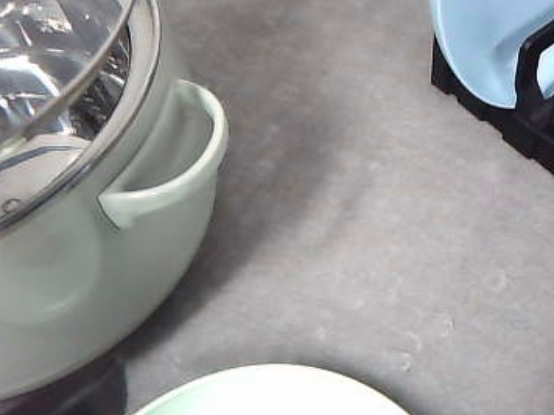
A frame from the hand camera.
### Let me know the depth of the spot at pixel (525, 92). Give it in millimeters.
around 415 millimeters

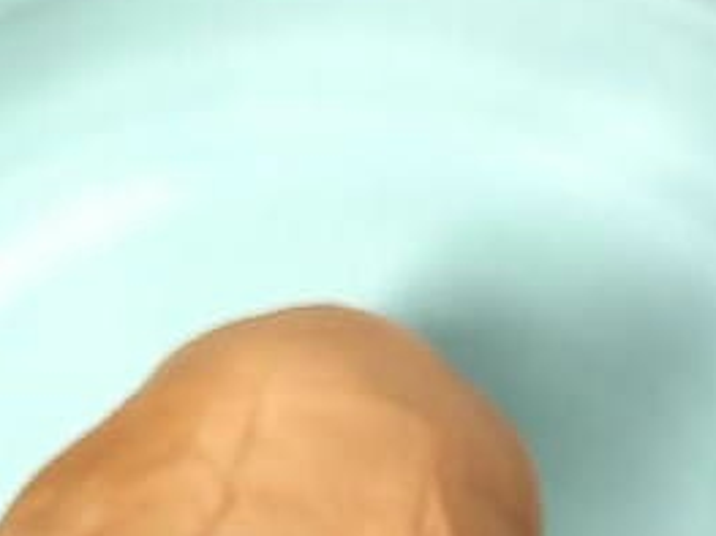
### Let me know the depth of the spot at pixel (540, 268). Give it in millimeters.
around 163 millimeters

